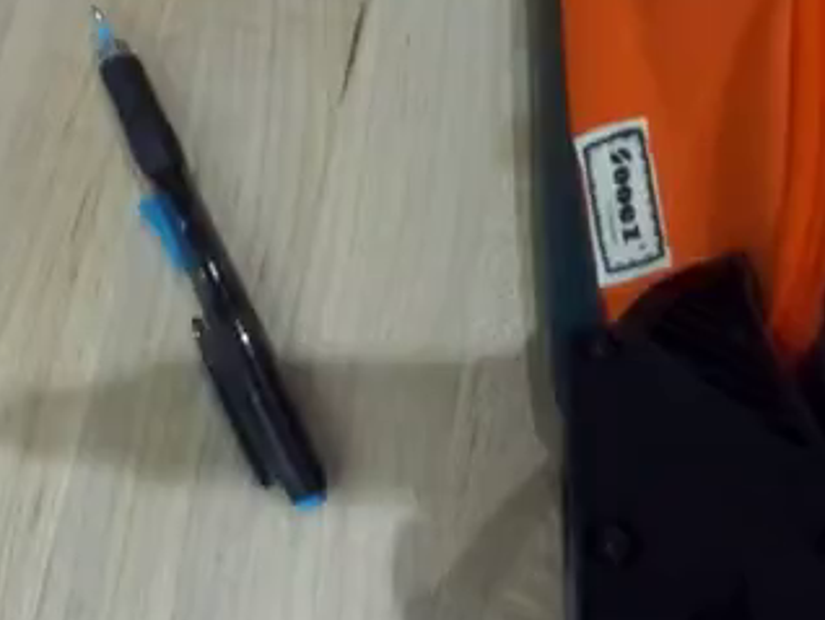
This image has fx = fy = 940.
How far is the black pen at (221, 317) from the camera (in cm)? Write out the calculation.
Physical size ~ 14.7 cm
Edge pixels: (95, 8), (300, 508)
Size in the image = sqrt((300 - 95)**2 + (508 - 8)**2) = 540 px
Distance = focal length * physical size / size in the image = 940 * 14.7 / 540 = 25.6 cm
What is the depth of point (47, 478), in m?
0.229
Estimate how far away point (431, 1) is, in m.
0.279
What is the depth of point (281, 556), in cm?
23.3
